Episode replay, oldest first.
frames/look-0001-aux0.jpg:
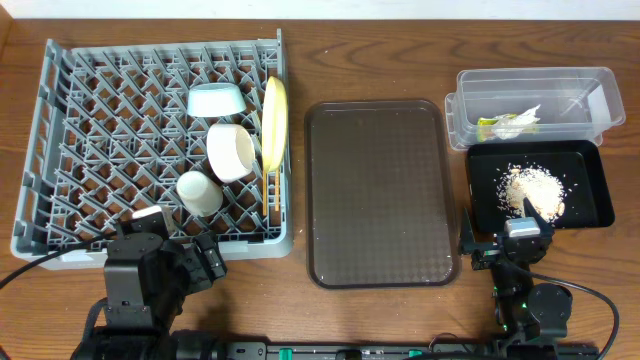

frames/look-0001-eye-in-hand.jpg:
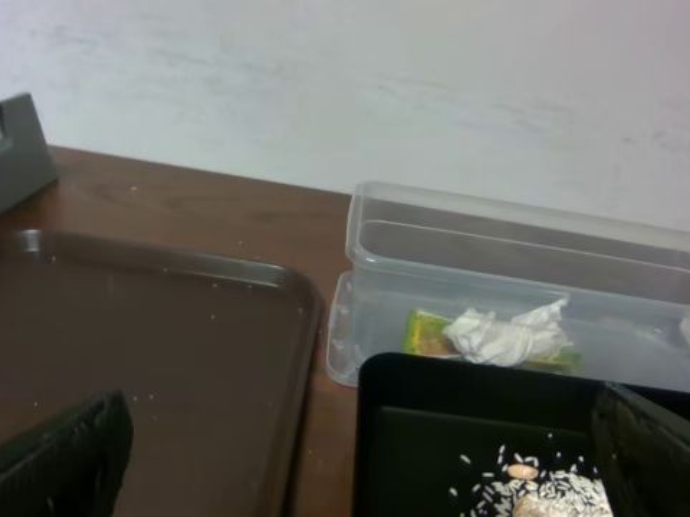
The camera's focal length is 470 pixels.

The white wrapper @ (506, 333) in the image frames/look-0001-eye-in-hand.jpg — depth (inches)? 12.2 inches.
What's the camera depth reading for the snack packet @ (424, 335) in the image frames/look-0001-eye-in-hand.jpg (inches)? 12.5 inches.
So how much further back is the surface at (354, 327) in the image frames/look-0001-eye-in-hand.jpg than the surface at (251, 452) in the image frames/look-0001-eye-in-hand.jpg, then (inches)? 1.9 inches.
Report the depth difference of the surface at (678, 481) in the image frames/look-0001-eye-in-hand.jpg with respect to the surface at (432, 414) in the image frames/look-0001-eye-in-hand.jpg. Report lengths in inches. -9.7 inches.
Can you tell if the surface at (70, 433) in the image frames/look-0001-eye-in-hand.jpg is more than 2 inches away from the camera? Yes.
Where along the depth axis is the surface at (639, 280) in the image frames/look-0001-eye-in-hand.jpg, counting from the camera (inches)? 16.0 inches.
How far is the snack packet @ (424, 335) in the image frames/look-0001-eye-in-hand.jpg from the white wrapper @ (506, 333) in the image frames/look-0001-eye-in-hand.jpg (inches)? 2.1 inches.
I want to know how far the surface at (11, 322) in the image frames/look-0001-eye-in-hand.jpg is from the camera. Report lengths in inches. 13.3 inches.
